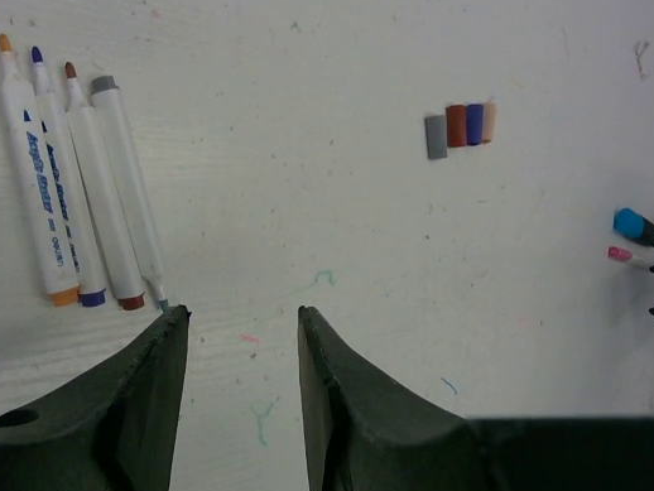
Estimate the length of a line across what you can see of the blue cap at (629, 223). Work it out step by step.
Real size ≈ 3.5 cm
Edge pixels: (614, 216), (643, 230)
Size in the image = √((643 − 614)² + (230 − 216)²) = 32 px
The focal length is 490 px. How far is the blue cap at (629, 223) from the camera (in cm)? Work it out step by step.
Depth = focal length × real size / size in the image = 490 × 3.5 / 32 = 53.6 cm
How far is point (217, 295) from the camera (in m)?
0.257
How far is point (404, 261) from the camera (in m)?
0.337
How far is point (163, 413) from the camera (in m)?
0.100
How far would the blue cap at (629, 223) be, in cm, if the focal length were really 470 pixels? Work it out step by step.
Depth = focal length × real size / size in the image = 470 × 3.5 / 32 = 51.4 cm
